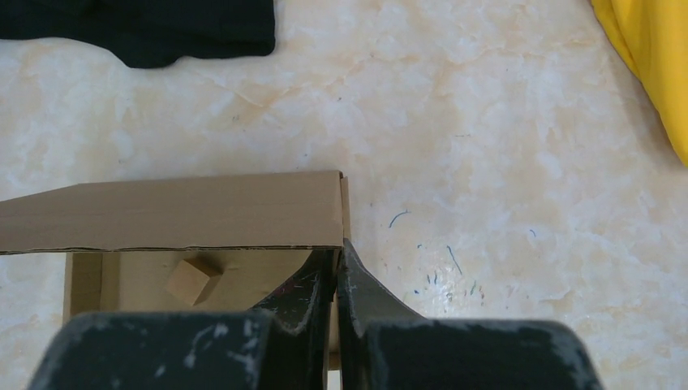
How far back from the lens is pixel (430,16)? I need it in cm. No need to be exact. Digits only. 30
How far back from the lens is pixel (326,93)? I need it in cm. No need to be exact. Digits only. 29
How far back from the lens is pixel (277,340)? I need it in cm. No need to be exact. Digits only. 4
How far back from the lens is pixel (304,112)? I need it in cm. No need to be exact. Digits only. 29
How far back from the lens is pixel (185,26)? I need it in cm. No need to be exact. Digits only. 28
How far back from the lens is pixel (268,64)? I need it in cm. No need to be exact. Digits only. 29
